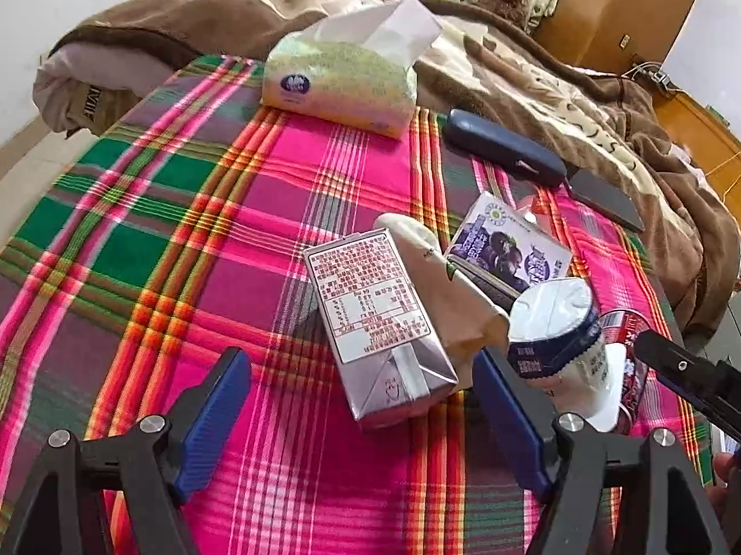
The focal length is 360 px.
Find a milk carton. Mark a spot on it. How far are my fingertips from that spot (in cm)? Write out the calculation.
Where the fingertips would meet: pixel (363, 350), depth: about 13.1 cm
Milk carton: pixel (375, 324), depth: about 12.2 cm
Forward = object depth - fingertip depth = 12.2 - 13.1 = -0.9 cm
Right of the fingertips: about 0.4 cm
Down from the fingertips: about -1.2 cm
Total distance = sqrt(forward^2 + right^2 + down^2) = sqrt((-0.9)^2 + 0.4^2 + (-1.2)^2) = 1.6 cm
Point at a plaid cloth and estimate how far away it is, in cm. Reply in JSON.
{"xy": [149, 255], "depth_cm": 16.7}
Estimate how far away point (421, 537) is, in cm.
11.8
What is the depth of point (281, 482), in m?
0.121
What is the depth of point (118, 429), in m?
0.110
